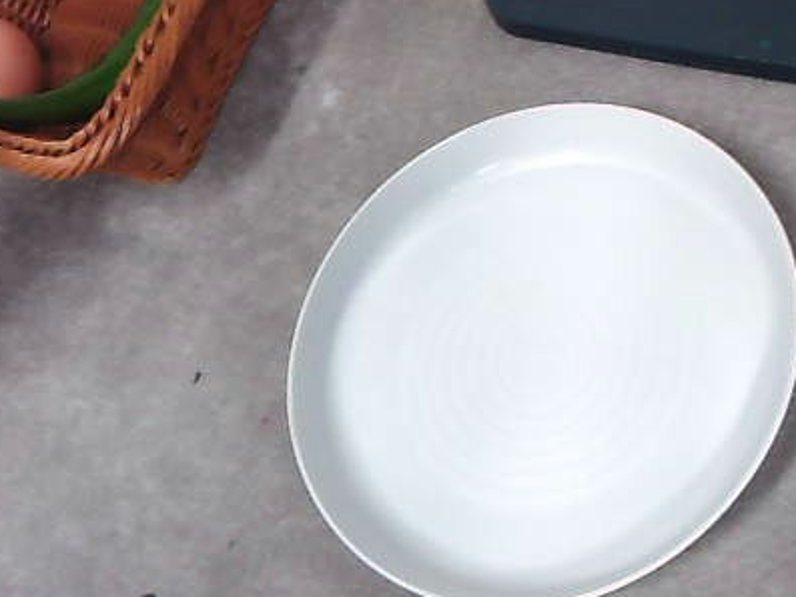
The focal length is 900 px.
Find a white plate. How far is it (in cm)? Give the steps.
Location: (544, 347)
Edges: (363, 561), (726, 153)
Size in pixels = √((726 - 363)² + (561 - 153)²) = 546 px
Physical size ≈ 18.7 cm
Depth = focal length × physical size / size in pixels = 900 × 18.7 / 546 = 30.8 cm
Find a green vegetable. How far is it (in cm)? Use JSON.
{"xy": [93, 81], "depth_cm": 40.6}
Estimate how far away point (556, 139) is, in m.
0.344
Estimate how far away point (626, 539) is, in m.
0.293
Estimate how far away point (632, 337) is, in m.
0.315
